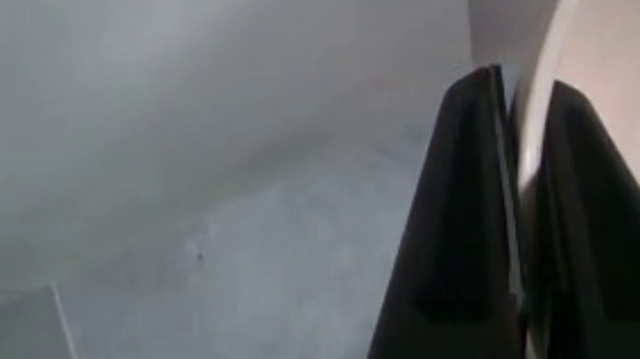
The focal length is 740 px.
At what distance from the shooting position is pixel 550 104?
100 millimetres

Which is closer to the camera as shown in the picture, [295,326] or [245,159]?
[245,159]

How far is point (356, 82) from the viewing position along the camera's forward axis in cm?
45.8

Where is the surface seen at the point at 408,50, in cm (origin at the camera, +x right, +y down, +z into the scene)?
(5.3, -7.7, 43.8)

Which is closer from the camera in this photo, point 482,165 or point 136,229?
point 482,165

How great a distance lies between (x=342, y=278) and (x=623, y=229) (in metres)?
0.621

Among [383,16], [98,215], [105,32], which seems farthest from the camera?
[98,215]

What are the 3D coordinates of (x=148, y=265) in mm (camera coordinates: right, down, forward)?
(-154, 78, 735)

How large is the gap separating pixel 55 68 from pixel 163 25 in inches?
1.74

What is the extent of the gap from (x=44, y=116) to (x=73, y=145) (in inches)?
1.82

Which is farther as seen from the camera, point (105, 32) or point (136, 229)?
point (136, 229)

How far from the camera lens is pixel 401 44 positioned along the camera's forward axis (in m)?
0.427

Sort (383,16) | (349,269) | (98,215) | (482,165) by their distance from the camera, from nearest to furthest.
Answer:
(482,165) < (383,16) < (98,215) < (349,269)

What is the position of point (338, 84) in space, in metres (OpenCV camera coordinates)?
(0.012, -0.057, 0.450)

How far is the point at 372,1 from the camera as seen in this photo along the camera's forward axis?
0.360 m

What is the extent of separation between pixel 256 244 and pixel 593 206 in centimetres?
64.1

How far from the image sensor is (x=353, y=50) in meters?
0.409

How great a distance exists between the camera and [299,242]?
27.98 inches

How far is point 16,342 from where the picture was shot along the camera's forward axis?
681 millimetres

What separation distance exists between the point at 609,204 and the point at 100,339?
0.700 meters

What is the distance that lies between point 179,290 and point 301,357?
130mm

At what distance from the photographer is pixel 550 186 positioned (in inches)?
3.66

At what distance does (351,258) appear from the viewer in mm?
698
